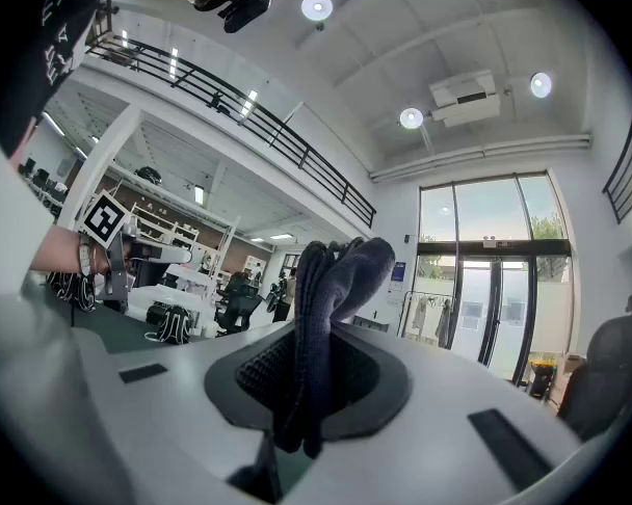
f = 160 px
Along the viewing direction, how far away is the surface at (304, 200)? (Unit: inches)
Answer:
98.4 in
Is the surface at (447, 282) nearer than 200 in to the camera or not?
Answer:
yep
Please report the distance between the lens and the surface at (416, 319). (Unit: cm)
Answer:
268.4 cm
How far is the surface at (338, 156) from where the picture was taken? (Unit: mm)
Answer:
3516 mm
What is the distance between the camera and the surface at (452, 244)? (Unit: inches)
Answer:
109.1 in
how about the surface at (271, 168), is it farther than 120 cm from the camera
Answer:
yep
